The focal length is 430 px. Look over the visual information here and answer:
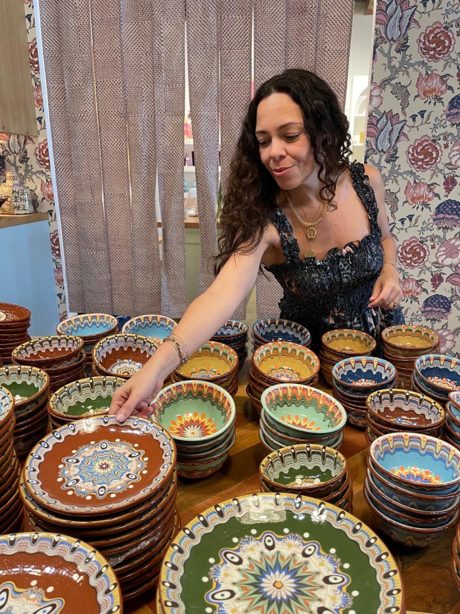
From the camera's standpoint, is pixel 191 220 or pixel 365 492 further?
pixel 191 220

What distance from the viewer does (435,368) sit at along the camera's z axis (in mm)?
1236

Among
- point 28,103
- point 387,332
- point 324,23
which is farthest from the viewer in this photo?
point 28,103

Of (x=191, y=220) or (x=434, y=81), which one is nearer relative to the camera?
(x=434, y=81)

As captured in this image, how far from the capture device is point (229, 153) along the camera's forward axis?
9.39 feet

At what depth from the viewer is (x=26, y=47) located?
2941 millimetres

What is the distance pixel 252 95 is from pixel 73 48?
1231 mm

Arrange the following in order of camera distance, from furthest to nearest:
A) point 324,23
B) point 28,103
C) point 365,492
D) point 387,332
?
point 28,103, point 324,23, point 387,332, point 365,492

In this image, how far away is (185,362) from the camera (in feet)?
3.84

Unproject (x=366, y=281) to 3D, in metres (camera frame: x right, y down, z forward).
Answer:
(0.54, -0.10, 1.70)

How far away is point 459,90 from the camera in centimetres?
264

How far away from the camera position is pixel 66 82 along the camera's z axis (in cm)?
293

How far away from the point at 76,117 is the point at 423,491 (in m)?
3.11

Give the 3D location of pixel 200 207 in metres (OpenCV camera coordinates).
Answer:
(-0.21, -0.70, 3.02)

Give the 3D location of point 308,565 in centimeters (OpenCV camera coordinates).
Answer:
(12, 40, 66)

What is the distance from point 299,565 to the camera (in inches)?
26.2

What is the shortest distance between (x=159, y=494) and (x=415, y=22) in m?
3.00

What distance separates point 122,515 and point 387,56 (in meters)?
2.95

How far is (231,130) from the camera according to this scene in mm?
2816

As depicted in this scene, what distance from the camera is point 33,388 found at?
3.69 feet

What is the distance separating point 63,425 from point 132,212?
8.02 ft

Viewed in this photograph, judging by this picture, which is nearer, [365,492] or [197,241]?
[365,492]

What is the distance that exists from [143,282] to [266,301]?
958 millimetres
